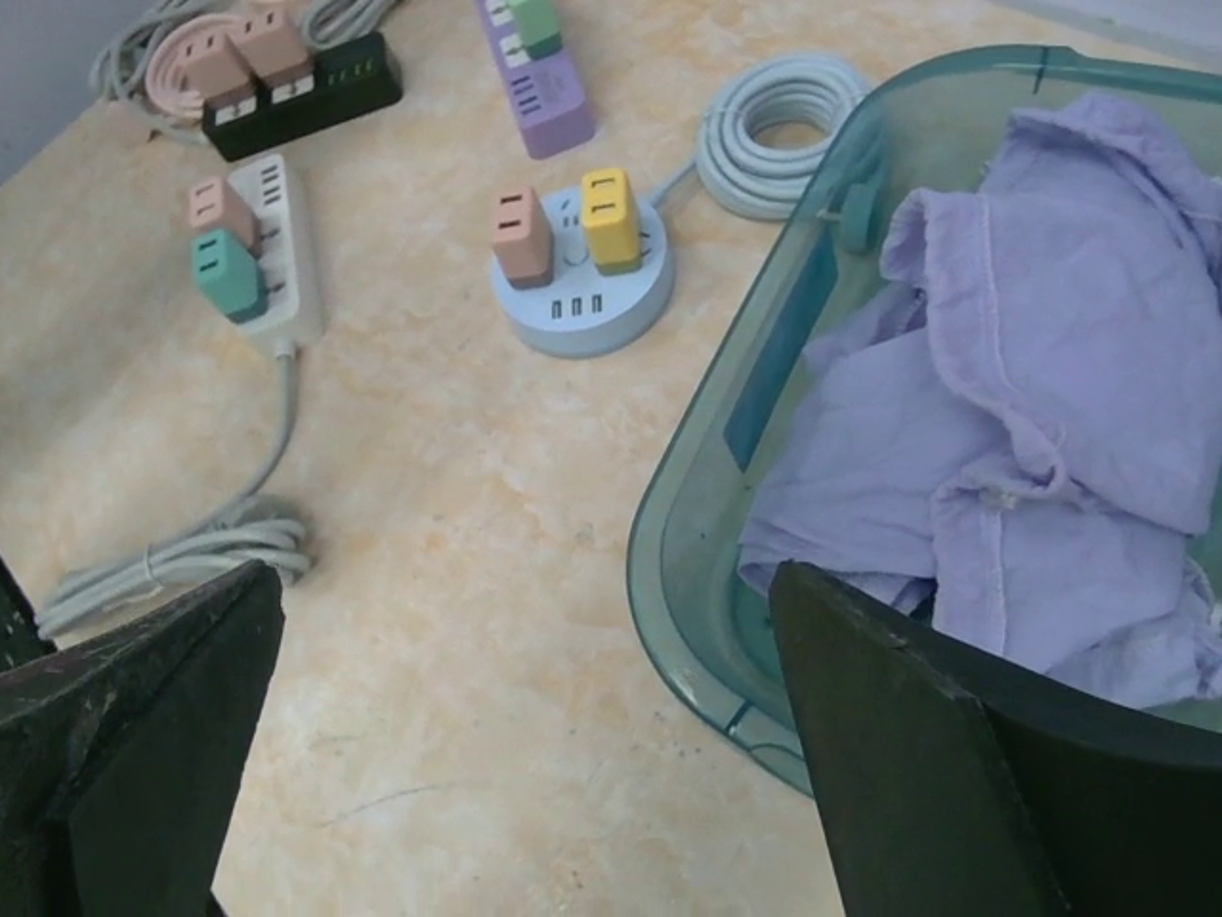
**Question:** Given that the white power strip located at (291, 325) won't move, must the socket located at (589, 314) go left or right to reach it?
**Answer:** left

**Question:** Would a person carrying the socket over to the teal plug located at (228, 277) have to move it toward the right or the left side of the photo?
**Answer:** left

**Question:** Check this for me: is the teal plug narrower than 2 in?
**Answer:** yes

